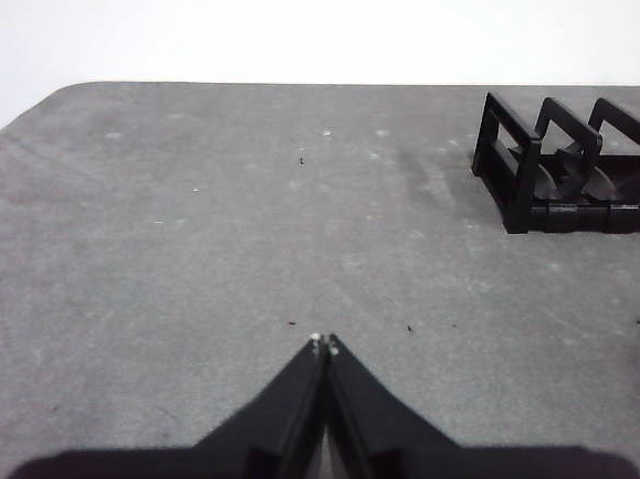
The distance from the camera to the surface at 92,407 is 25.8 cm.
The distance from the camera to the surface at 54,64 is 71.9 cm.
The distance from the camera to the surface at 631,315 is 32.3 cm.
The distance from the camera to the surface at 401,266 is 36.6 cm.
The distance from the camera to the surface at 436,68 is 74.6 cm.
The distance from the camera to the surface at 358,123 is 61.0 cm.
